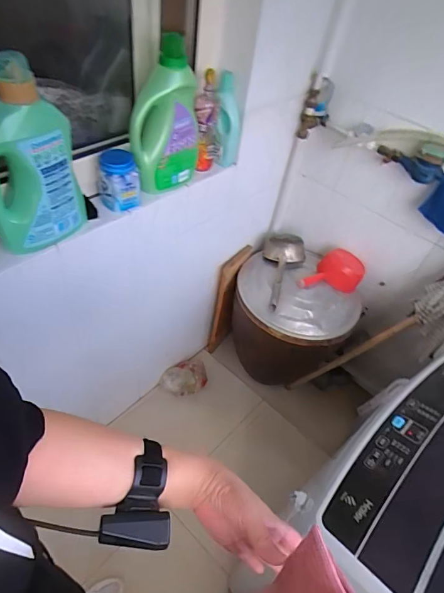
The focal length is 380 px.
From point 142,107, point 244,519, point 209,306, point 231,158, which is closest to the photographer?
point 244,519

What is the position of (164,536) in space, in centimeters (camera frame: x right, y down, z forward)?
(-5.7, 23.7, 36.3)

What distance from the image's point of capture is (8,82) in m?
0.579

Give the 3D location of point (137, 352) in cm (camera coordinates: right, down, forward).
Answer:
(-33.9, 22.3, 150.2)

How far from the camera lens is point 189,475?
40.0 cm

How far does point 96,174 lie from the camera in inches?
34.36

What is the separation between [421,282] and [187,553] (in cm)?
119.4

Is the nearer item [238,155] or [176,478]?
[176,478]

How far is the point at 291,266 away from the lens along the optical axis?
1434mm

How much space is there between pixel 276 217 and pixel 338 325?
1.898 feet

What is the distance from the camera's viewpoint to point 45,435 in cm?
34.5

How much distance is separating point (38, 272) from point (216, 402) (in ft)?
2.977

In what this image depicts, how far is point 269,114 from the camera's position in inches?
46.32

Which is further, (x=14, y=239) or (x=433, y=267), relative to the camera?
(x=433, y=267)

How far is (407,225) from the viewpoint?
1.258 m

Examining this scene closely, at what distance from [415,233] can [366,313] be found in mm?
402

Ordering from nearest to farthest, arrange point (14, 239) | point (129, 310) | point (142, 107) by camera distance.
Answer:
point (14, 239) < point (142, 107) < point (129, 310)

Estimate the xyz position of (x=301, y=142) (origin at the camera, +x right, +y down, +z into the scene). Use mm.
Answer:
(270, -522, 1341)

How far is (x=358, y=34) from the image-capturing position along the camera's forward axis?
104.9 centimetres

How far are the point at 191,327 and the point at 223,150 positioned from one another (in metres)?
0.789

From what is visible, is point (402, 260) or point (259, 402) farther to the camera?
point (259, 402)

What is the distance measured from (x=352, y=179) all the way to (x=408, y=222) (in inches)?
9.16

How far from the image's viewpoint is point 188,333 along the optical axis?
1.645 metres
